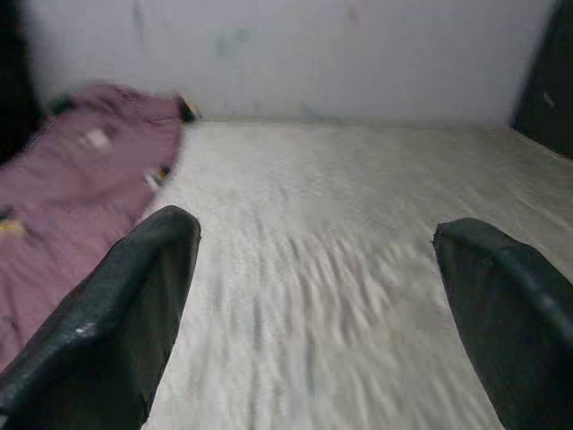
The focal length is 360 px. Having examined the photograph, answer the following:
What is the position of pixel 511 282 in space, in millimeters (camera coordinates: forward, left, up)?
(70, -44, -14)

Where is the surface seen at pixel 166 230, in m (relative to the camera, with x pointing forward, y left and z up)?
(0.082, 0.027, -0.004)

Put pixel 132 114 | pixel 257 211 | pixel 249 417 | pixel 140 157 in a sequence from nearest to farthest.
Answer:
pixel 249 417, pixel 257 211, pixel 140 157, pixel 132 114

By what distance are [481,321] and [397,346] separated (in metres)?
0.527

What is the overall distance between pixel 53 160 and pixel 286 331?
32.29 inches

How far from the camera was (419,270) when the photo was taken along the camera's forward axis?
0.714m

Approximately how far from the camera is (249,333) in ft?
1.866

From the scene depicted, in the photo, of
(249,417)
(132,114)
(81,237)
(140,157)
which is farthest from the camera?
(132,114)

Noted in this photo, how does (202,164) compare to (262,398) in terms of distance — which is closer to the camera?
(262,398)

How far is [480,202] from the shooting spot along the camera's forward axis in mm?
954

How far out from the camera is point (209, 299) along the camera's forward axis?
626 millimetres

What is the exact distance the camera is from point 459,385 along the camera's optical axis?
0.507 meters

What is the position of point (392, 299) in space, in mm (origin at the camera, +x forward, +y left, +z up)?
(642, -189, -155)

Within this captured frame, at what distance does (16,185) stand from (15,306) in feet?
1.464

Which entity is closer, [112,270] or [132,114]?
[112,270]

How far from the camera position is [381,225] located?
840mm

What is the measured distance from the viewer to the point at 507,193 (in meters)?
1.012

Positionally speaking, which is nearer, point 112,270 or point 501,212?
point 112,270

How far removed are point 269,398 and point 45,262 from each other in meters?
0.468

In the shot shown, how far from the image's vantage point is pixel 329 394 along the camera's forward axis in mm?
489

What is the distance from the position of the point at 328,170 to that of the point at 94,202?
61.9 cm

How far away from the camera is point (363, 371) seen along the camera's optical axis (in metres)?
0.521

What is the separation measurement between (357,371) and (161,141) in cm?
89.7
